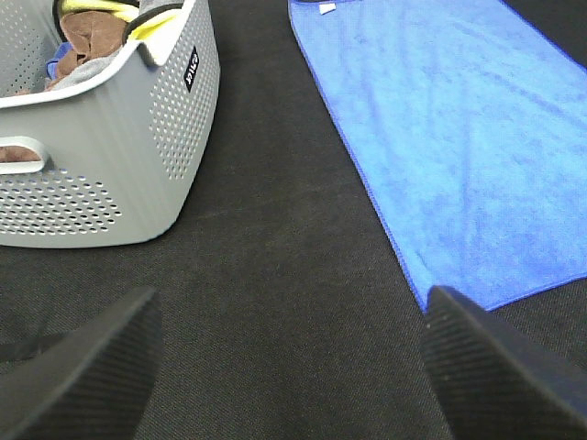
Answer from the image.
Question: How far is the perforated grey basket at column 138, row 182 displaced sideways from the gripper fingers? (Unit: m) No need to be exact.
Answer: It's 0.12 metres left.

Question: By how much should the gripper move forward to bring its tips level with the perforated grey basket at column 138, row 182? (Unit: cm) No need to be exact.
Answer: Around 25 centimetres to go.

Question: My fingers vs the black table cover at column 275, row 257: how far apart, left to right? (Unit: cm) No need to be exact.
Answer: Best guess: 1 centimetre left.

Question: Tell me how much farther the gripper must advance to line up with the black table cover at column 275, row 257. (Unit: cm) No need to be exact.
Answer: The black table cover at column 275, row 257 is 28 centimetres ahead.

